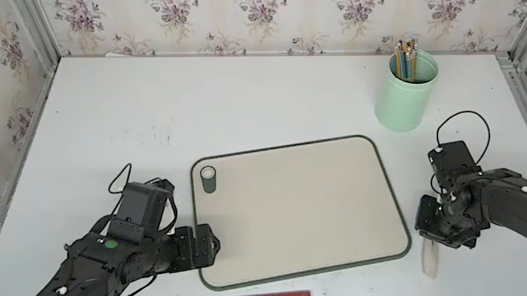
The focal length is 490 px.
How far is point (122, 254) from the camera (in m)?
0.604
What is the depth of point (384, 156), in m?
1.050
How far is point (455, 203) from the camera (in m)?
0.706
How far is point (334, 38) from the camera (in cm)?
123.8
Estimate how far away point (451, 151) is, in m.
0.774
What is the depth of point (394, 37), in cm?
124.9
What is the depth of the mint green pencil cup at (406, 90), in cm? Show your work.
Actual size ≈ 18.6 cm
Opposite edges: (393, 129), (420, 51)
Size in pixels = √((420 - 393)² + (129 - 51)²) = 83 px
Distance = focal length · actual size / size in pixels = 490 · 18.6 / 83 = 109.8 cm
